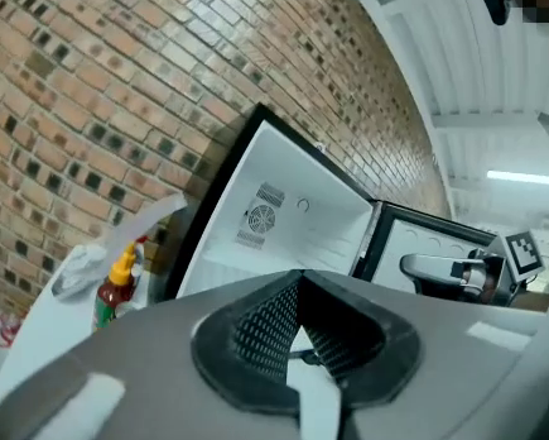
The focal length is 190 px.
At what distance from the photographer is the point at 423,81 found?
132.1 cm

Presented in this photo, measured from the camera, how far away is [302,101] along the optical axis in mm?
670

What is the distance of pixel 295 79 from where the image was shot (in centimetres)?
62.4

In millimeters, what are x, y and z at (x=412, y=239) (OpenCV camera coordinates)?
(331, 60, 402)

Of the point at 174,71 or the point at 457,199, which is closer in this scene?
the point at 174,71

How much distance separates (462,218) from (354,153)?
5.274 metres

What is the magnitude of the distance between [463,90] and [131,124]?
2.656 meters

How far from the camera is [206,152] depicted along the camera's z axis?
1.806 feet

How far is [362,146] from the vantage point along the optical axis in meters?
0.947

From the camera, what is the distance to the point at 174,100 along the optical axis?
0.460 m

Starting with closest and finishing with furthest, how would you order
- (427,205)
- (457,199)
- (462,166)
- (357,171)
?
1. (357,171)
2. (427,205)
3. (462,166)
4. (457,199)

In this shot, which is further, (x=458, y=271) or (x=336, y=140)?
(x=336, y=140)

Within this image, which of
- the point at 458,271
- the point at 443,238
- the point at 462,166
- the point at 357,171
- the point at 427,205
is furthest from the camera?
the point at 462,166

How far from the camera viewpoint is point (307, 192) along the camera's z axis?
0.582 m

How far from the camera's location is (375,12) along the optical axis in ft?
2.324

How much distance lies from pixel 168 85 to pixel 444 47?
214.6cm

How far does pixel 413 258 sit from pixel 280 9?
37.01 inches

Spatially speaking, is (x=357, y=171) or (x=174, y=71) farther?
(x=357, y=171)

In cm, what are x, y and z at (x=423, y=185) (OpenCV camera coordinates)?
(161.2, -32.0, 168.3)

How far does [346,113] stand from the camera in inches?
32.15

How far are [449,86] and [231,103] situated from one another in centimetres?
228.7

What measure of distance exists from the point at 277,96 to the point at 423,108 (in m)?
1.774

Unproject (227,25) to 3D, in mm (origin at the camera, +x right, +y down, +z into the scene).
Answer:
(-181, -631, 434)
